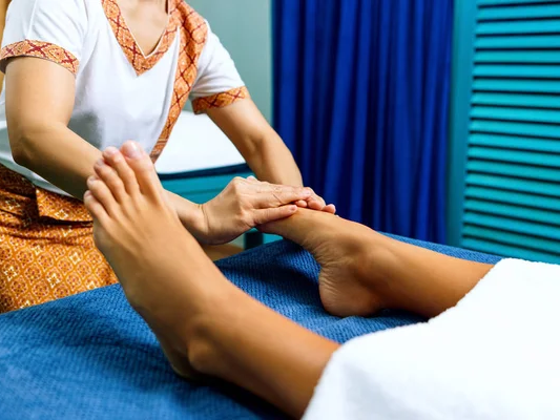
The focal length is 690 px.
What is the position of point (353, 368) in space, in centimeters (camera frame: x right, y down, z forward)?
(8, 17, 72)

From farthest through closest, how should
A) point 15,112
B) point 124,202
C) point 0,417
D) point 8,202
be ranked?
point 8,202, point 15,112, point 124,202, point 0,417

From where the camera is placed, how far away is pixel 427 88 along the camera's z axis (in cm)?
238

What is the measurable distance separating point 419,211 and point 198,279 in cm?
169

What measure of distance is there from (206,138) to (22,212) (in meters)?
0.93

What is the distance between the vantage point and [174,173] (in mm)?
2073

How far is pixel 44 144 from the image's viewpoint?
3.76ft

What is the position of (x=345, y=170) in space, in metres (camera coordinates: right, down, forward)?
(0.25, -0.15, 2.64)

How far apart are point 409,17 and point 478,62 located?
29 centimetres

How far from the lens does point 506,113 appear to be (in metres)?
2.29

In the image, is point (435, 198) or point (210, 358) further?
point (435, 198)

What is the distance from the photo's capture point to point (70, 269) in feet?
4.82

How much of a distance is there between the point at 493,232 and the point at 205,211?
1.45 m

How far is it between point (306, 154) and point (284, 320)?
1920 mm

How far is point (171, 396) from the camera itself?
0.83 m

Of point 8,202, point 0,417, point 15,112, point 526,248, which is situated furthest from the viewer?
point 526,248

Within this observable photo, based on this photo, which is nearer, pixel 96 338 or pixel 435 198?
pixel 96 338

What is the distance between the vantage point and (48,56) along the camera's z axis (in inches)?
47.9

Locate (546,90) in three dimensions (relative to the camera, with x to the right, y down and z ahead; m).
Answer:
(0.84, -0.38, 2.18)

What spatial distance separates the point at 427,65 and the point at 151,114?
3.99 ft

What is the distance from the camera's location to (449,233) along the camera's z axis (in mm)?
2519

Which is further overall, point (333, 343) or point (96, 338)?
point (96, 338)

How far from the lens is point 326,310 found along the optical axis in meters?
1.14
